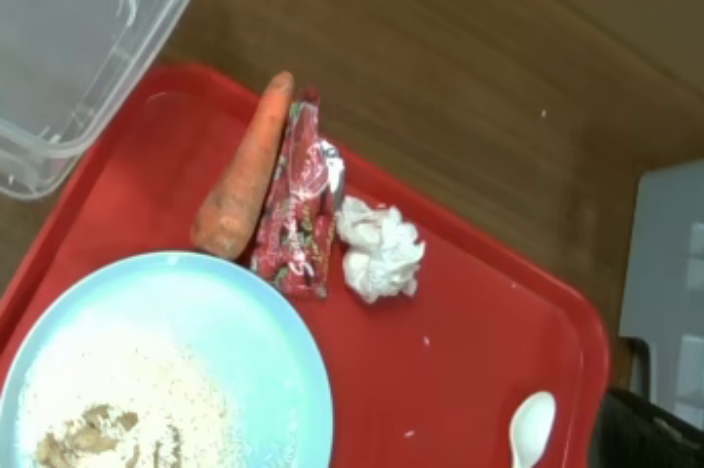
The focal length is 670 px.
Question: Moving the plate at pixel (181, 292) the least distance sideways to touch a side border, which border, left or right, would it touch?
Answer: left

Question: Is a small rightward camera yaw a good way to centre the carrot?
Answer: no

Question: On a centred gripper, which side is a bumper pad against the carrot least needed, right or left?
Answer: right

